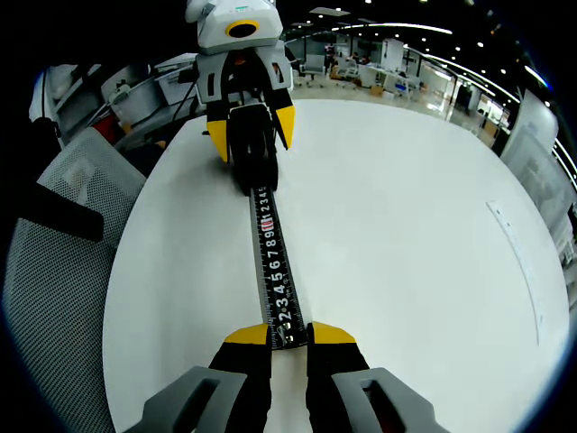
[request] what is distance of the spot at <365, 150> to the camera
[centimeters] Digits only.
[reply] 26.0
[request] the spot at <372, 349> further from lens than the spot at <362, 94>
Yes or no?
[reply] No
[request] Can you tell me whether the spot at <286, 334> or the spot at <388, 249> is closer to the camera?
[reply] spot at <286, 334>
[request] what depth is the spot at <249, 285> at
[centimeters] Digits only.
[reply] 14.6
